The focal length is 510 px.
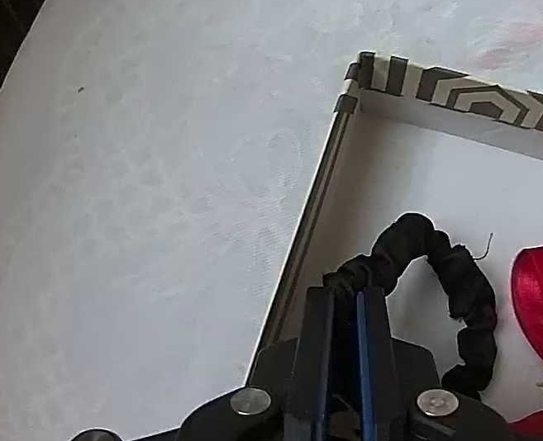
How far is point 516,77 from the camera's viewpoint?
0.555 feet

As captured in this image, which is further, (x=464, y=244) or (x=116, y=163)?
(x=116, y=163)

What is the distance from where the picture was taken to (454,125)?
161mm

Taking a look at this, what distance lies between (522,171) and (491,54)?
0.156ft

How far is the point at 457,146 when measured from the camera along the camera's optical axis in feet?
0.543

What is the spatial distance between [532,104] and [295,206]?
0.271 ft

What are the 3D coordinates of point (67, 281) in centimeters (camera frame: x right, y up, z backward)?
(-7.2, -2.2, -16.8)

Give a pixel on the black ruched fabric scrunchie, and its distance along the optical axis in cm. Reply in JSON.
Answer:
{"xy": [446, 278], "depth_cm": 14.7}

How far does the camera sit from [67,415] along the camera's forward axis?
15.5cm

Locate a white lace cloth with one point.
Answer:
[227, 14]

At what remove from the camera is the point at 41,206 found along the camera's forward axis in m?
0.177

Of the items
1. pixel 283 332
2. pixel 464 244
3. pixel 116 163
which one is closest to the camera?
pixel 283 332

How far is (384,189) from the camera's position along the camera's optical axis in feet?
0.539

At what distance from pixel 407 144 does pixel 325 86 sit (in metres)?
0.037

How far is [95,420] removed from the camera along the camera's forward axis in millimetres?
153

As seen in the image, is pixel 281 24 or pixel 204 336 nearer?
pixel 204 336

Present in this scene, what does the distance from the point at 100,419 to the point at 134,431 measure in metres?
0.012

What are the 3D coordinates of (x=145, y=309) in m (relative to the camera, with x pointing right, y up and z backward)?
(-0.042, -0.029, -0.162)

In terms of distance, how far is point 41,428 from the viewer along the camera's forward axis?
15.4 cm
